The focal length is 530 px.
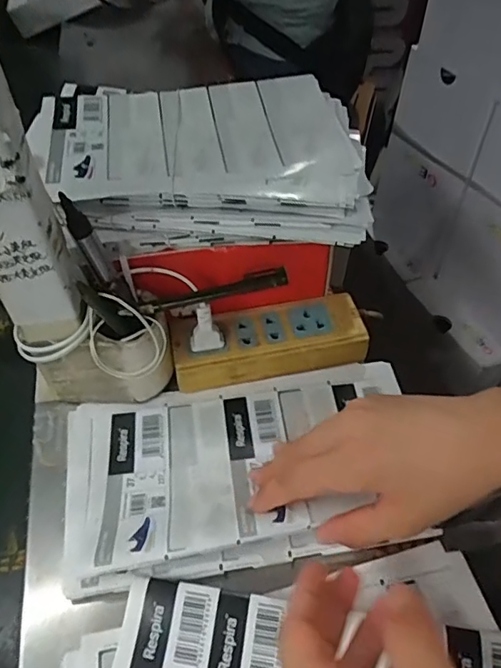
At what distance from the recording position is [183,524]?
1.081 ft

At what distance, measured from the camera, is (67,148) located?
0.408 metres

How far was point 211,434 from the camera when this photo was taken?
393 mm

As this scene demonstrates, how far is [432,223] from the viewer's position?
74.3 centimetres

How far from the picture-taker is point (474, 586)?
0.319m

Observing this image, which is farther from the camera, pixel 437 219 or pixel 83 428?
pixel 437 219

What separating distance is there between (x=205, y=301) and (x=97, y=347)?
0.083m

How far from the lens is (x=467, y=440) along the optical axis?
0.894 feet

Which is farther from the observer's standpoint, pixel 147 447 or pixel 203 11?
pixel 203 11

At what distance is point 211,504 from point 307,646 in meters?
0.149

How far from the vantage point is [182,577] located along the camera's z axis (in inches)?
12.72

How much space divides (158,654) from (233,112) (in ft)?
1.300

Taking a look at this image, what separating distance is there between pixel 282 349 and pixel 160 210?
5.48 inches

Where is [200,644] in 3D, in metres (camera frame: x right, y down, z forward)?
(-0.028, 0.176, 0.299)

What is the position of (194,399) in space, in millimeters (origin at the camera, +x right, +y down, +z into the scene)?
(-44, 52, 416)

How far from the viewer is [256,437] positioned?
0.391 m

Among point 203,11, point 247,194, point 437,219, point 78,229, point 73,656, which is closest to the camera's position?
point 73,656

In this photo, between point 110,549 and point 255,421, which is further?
point 255,421

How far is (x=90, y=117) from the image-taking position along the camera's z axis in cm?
43.6

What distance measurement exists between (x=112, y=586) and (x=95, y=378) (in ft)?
0.466

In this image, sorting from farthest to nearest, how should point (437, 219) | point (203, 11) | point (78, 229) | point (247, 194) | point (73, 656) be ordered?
point (203, 11) > point (437, 219) > point (247, 194) > point (78, 229) > point (73, 656)

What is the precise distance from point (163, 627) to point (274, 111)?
0.390 meters

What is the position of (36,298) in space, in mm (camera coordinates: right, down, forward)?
(-136, -23, 336)
